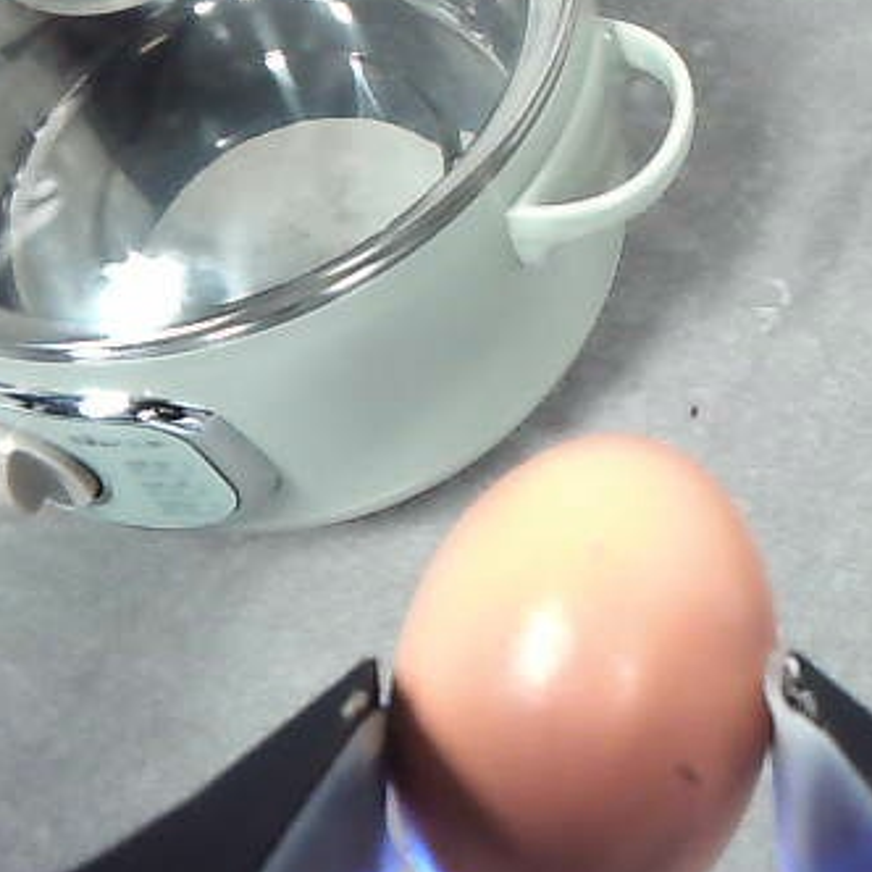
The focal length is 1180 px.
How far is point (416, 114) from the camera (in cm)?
44.3
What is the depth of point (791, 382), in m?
0.42
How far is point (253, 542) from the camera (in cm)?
41.6
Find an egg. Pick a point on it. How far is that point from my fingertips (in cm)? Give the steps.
Where the fingertips would meet: at (582, 689), depth: about 13.4 cm
Egg: at (581, 726), depth: about 11.1 cm
Forward = object depth - fingertip depth = 11.1 - 13.4 = -2.3 cm
Right of the fingertips: about 0.0 cm
Down from the fingertips: about -0.1 cm
Straight-line distance = sqrt(forward^2 + right^2 + down^2) = sqrt((-2.3)^2 + 0.0^2 + (-0.1)^2) = 2.3 cm
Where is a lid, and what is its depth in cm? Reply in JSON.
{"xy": [185, 164], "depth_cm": 44.9}
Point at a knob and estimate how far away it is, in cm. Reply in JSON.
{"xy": [27, 476], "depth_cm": 33.5}
